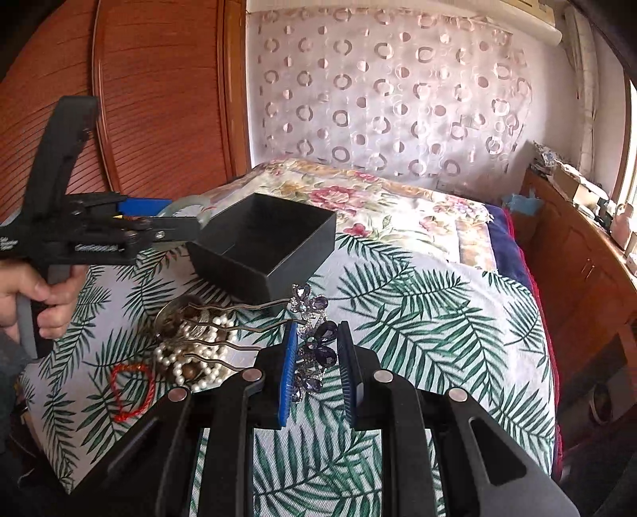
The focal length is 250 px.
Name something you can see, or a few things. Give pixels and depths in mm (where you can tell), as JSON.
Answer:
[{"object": "red cord bracelet", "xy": [133, 390]}, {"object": "purple-jewelled hair comb", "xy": [315, 350], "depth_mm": 122}, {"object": "cloth", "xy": [418, 318], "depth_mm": 229}, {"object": "box", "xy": [267, 243], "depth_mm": 312}]

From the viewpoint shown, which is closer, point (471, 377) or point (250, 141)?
point (471, 377)

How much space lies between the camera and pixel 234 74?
1.521 meters

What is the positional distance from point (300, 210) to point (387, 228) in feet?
2.195

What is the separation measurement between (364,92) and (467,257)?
5.043ft

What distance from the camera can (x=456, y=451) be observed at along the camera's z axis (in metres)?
0.046

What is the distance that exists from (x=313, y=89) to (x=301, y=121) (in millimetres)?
312

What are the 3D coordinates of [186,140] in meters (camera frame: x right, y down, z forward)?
(-0.615, -0.600, 0.919)

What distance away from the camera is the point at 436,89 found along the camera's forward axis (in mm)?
1294

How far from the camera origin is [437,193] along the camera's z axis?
1.148m

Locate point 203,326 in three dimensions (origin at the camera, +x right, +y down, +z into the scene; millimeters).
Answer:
(-99, 50, 193)

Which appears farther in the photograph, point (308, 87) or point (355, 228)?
point (308, 87)

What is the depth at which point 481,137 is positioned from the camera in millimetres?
1356

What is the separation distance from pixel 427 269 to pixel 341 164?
1918 millimetres

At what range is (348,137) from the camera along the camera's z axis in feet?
5.932

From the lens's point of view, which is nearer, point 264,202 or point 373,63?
point 264,202

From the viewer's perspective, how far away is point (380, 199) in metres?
1.106

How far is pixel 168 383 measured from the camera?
17.3 cm
